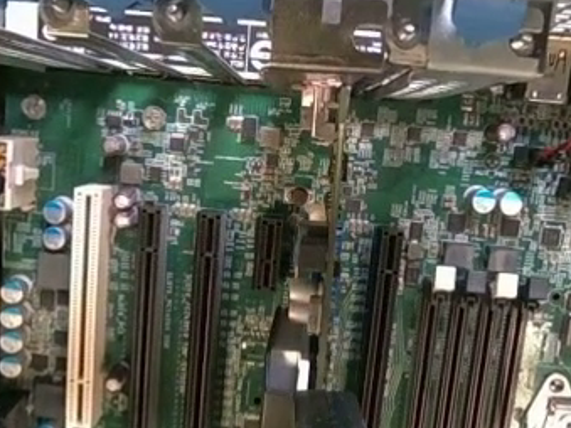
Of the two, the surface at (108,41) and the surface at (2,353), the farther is the surface at (2,353).
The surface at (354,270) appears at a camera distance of 234mm.
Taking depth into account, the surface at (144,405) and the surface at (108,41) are 147mm apart.
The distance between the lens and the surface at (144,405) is 235mm.
